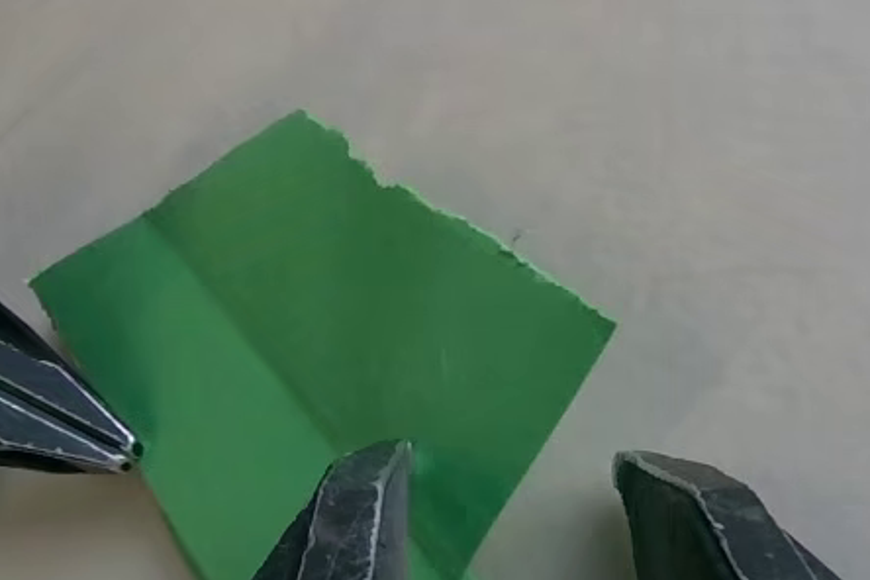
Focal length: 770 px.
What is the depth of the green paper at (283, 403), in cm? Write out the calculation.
Actual size ≈ 7.5 cm
Opposite edges: (184, 551), (421, 200)
Apparent size = sqrt((421 - 184)^2 + (551 - 200)^2) = 424 px
Distance from the camera = focal length * actual size / apparent size = 770 * 7.5 / 424 = 13.6 cm
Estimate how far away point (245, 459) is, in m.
0.142
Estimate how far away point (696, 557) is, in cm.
7.4
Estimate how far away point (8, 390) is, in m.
0.141
